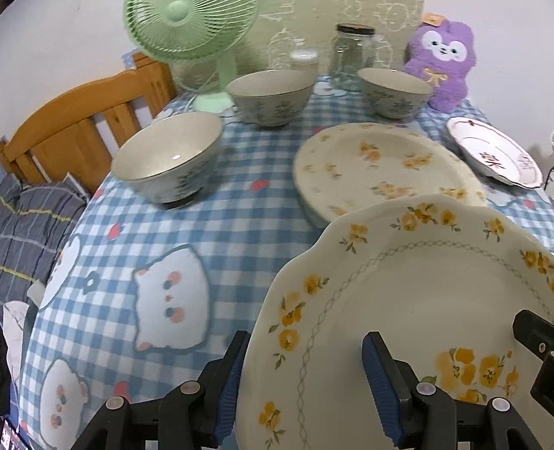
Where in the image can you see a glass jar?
(354, 56)

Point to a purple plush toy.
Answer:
(442,65)

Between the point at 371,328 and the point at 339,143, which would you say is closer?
the point at 371,328

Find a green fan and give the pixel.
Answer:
[187, 13]

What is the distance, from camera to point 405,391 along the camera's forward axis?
0.208ft

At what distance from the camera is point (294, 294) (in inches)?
4.40

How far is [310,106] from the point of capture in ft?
1.40

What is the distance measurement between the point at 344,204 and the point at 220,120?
156 mm

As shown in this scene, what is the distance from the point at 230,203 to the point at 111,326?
17.4 centimetres

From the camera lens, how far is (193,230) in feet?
0.86

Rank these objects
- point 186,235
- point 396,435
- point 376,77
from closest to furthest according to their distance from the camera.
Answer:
point 396,435 < point 186,235 < point 376,77

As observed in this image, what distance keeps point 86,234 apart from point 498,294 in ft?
1.37

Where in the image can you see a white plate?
(494, 152)

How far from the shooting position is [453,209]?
0.13m

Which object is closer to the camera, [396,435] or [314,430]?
[396,435]

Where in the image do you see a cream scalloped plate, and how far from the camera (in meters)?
(412, 290), 0.127 meters

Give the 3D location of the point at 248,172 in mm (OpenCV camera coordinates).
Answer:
(-35, -62, 313)

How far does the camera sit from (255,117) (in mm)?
343

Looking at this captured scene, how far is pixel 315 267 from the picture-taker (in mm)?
119

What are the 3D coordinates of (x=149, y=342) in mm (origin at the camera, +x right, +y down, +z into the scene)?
(-110, 93, 189)

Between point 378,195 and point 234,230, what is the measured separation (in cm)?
14.9

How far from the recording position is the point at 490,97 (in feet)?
1.49
